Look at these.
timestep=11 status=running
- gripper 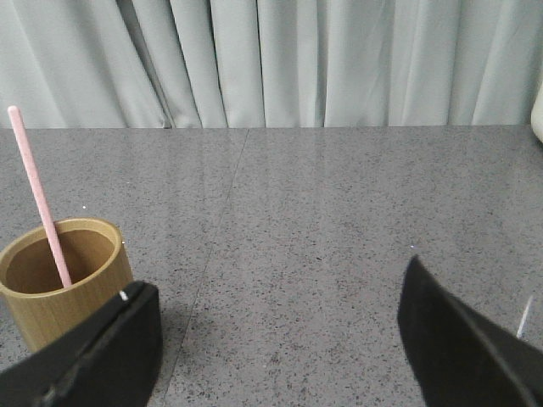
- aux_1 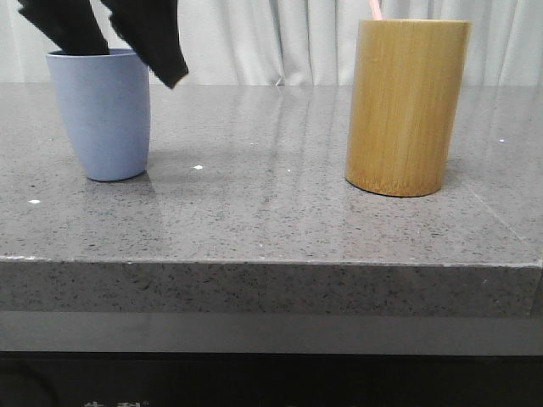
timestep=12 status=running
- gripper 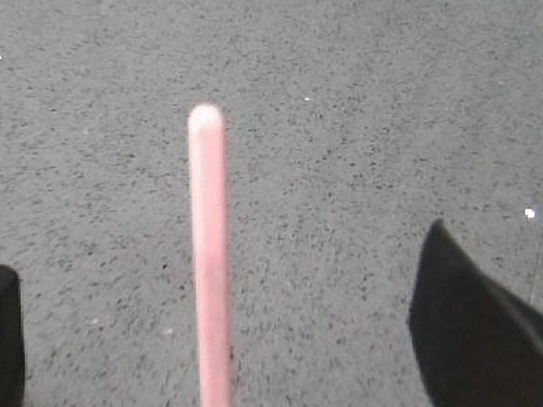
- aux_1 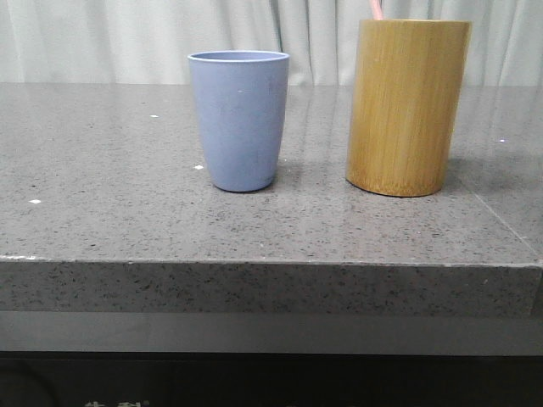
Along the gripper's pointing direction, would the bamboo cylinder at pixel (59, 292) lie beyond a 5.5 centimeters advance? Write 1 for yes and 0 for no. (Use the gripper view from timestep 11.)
1
